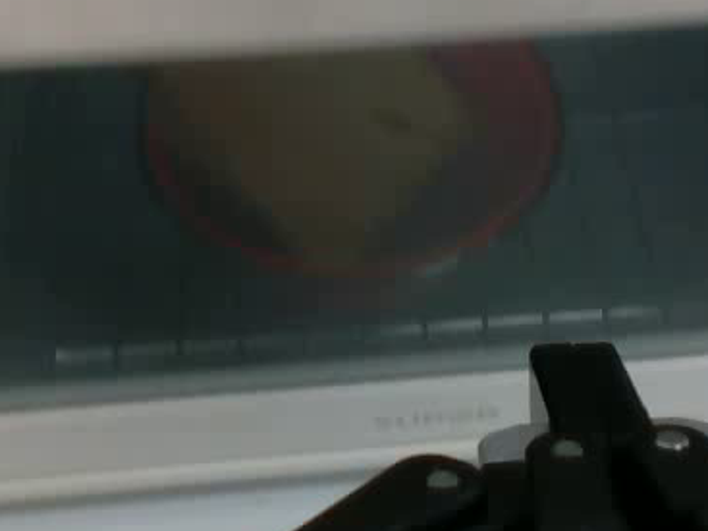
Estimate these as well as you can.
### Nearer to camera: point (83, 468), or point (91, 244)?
It looks like point (91, 244) is nearer.

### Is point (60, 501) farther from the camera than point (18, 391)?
Yes

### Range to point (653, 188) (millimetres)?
343 mm or so.

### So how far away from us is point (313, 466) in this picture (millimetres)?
I'd say 440 mm.

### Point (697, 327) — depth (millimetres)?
Depth: 397 mm.

